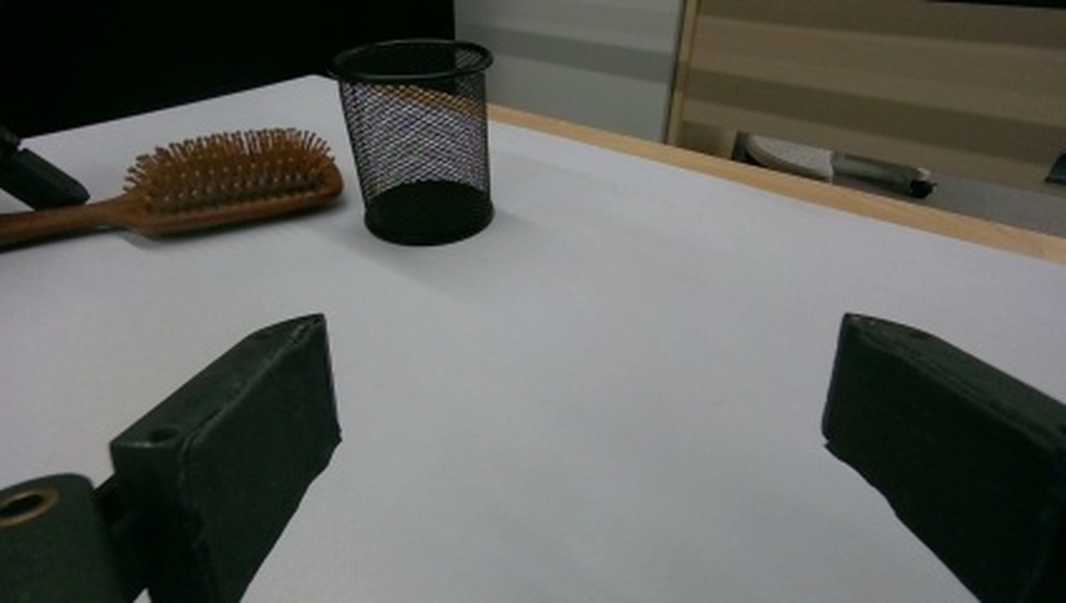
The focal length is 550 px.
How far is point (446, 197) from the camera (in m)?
0.313
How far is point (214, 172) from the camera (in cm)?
34.1
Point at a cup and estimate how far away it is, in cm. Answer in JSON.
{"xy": [416, 139], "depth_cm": 29.2}
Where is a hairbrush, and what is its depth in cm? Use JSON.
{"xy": [227, 172], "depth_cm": 34.2}
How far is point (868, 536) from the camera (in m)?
0.174
